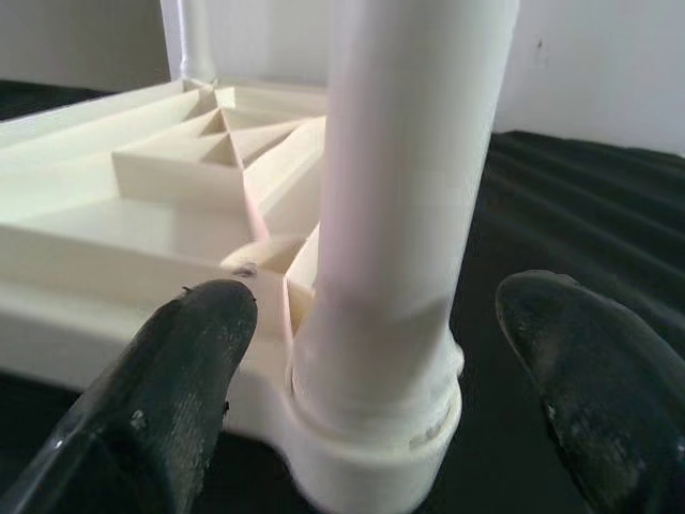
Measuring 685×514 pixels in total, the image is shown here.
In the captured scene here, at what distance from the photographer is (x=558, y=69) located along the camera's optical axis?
0.462m

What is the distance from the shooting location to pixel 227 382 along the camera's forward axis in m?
0.080

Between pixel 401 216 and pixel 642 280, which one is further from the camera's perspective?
pixel 642 280

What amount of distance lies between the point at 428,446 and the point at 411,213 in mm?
71

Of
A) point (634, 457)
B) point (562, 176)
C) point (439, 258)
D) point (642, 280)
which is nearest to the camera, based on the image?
point (634, 457)

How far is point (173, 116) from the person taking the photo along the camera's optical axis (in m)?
0.442

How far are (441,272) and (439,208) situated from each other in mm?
15

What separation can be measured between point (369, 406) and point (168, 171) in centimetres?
25.8

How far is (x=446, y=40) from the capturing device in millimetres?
64

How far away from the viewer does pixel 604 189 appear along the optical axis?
0.390 metres

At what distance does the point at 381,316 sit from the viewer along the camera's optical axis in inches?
3.52

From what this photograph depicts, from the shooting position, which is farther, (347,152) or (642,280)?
(642,280)

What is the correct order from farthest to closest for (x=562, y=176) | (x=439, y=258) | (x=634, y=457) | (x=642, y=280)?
(x=562, y=176) > (x=642, y=280) > (x=439, y=258) > (x=634, y=457)

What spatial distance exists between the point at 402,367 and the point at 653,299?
222 mm

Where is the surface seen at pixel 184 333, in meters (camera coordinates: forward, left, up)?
(0.069, 0.025, -0.013)

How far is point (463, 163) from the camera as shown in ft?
0.259

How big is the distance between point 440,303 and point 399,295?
1.2 centimetres

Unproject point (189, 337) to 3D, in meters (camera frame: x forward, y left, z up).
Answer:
(0.070, 0.025, -0.014)

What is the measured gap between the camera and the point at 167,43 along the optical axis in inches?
21.13

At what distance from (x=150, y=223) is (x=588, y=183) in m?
0.373

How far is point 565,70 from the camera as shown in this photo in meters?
0.461

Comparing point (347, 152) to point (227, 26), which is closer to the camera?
point (347, 152)

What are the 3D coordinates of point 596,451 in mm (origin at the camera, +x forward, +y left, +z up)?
(64, -38, -30)
